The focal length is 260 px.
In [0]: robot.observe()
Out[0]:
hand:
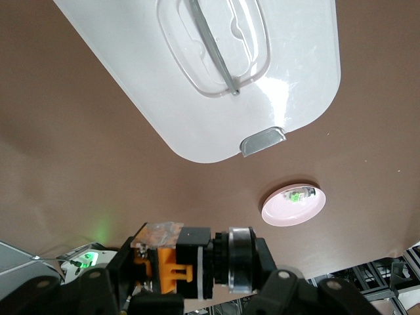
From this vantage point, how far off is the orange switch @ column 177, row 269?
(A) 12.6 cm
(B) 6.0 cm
(A) 12.6 cm
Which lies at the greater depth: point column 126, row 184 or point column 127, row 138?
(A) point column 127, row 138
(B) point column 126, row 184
(B) point column 126, row 184
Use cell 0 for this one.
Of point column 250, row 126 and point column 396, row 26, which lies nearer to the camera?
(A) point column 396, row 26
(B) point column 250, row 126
(B) point column 250, row 126
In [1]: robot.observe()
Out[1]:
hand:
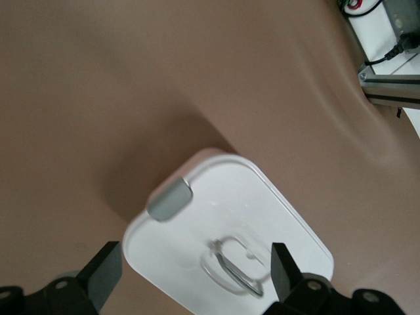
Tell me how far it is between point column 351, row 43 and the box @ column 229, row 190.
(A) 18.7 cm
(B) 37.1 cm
(B) 37.1 cm
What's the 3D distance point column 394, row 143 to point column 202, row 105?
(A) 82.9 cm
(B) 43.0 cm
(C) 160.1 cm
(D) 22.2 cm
(B) 43.0 cm
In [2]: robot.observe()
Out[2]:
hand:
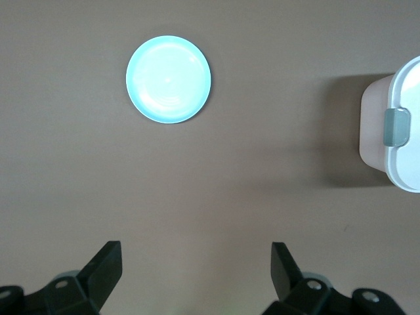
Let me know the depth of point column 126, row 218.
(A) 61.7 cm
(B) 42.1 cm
(A) 61.7 cm
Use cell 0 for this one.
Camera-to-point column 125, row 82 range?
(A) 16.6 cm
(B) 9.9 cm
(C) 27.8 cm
(C) 27.8 cm
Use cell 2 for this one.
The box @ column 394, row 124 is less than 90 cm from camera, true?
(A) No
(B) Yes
(B) Yes
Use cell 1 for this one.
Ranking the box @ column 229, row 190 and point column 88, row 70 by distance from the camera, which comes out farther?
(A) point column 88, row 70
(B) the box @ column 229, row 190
(A) point column 88, row 70
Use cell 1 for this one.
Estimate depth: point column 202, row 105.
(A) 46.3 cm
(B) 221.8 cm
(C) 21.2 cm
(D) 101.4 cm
(A) 46.3 cm
